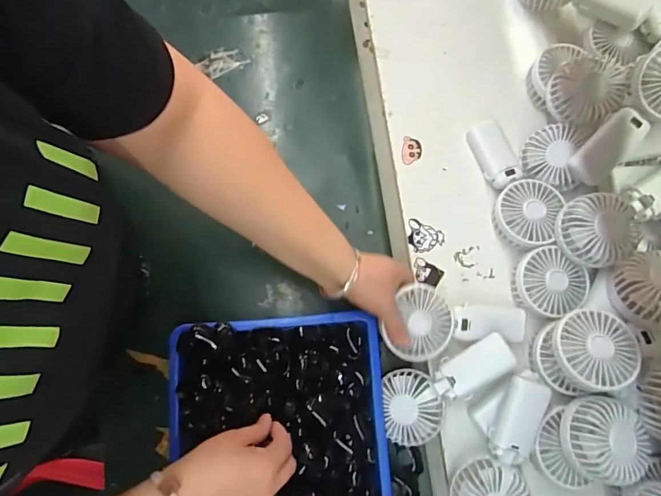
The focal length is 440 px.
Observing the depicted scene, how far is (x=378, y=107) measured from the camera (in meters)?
0.64

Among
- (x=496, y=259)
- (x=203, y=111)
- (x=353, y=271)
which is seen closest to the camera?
(x=203, y=111)

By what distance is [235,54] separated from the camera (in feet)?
2.12

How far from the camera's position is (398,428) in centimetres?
51.9

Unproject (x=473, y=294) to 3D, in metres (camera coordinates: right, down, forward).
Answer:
(0.187, 0.060, 0.569)

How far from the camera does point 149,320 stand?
0.58 metres

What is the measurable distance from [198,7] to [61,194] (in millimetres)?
539

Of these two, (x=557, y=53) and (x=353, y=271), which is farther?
(x=557, y=53)

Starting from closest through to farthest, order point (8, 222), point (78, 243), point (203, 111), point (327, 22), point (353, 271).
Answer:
point (8, 222) → point (78, 243) → point (203, 111) → point (353, 271) → point (327, 22)

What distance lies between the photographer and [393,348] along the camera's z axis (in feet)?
1.68

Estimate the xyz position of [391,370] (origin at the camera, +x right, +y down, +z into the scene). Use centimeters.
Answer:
(7.8, 15.6, 55.7)

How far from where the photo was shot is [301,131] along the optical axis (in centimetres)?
68.0

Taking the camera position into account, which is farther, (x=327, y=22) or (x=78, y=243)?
(x=327, y=22)

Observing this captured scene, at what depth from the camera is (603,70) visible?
21.47 inches

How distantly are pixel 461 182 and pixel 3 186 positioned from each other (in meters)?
0.52

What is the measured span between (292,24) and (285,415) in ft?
1.86

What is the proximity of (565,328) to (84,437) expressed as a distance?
569mm

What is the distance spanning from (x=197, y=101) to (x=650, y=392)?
0.54 meters

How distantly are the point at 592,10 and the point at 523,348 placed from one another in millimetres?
482

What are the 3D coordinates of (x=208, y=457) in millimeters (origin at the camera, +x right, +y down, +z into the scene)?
(-113, 194, 404)

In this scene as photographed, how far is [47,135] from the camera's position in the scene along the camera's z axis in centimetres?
22.7

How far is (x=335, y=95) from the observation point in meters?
0.67

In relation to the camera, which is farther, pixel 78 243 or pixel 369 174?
pixel 369 174
